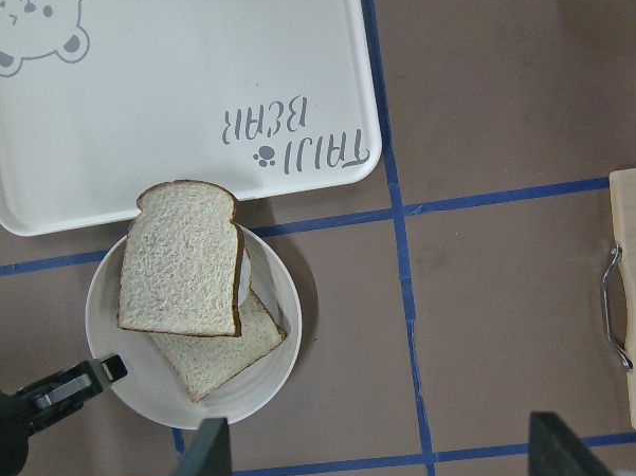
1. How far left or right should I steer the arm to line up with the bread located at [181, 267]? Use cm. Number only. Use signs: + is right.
-15.0
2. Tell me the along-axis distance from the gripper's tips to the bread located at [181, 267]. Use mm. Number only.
270
